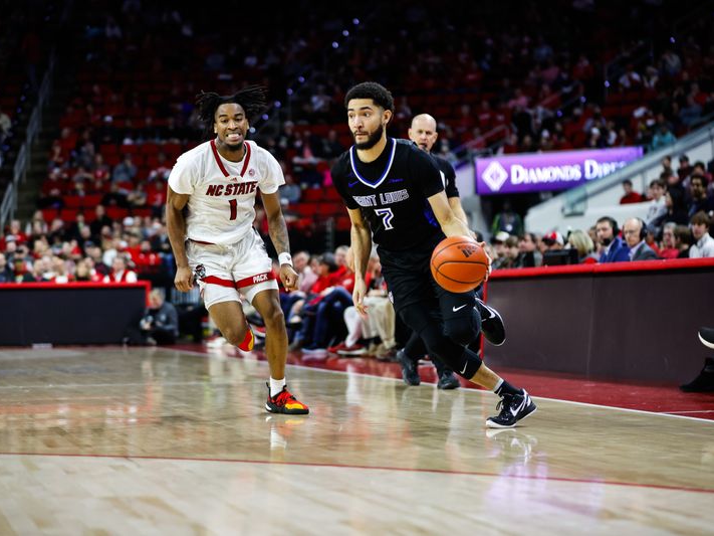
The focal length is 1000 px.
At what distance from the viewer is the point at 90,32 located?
2798 centimetres

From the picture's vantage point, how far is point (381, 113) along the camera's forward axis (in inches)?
222

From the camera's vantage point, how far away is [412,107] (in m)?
23.8

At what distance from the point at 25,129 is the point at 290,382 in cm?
1883

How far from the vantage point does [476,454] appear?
461 cm

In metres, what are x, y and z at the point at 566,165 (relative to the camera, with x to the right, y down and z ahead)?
(3.87, -1.89, 18.46)

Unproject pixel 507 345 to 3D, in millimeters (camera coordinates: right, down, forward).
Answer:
(1594, 818, 10592)

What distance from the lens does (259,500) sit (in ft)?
11.7

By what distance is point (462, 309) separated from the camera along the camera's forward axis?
5.54 m

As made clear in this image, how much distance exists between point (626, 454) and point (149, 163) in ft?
63.8

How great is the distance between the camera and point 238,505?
3.48 m

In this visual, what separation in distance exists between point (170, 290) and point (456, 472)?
1406 cm

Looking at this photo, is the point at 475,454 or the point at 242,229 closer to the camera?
the point at 475,454

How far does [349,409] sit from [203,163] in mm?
1857

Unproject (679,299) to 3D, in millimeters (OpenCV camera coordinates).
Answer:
(2678, 259, 8328)

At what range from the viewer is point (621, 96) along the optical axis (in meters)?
19.9

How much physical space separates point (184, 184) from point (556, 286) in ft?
15.6

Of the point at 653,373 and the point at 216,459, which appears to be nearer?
the point at 216,459

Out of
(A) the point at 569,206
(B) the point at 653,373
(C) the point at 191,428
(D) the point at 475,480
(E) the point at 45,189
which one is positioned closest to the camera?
(D) the point at 475,480

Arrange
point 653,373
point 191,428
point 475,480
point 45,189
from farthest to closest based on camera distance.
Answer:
point 45,189, point 653,373, point 191,428, point 475,480

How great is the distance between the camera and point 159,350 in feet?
46.9

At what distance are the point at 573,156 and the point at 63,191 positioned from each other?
11071 mm

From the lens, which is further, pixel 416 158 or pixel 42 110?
pixel 42 110
